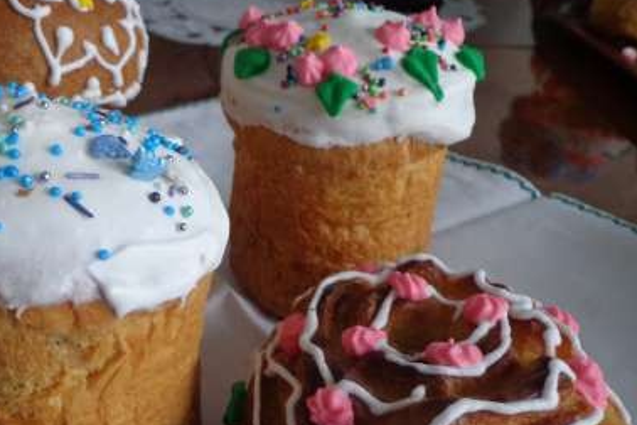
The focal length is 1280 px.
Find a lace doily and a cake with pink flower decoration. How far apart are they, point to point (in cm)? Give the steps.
Lace doily: pixel (224, 7), depth ≈ 74.7 cm
Cake with pink flower decoration: pixel (339, 137), depth ≈ 43.5 cm
Offset in the image plane ≈ 9.3 cm
Depth offset = 74.7 - 43.5 = 31.2 cm
Distance = √(offset in the image plane² + depth offset²) = √(9.3² + 31.2²) = 32.6 cm
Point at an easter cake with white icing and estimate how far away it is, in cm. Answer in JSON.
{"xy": [39, 268], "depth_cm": 34.2}
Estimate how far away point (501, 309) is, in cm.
38.1
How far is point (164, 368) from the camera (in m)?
0.383
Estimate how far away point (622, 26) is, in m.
0.687
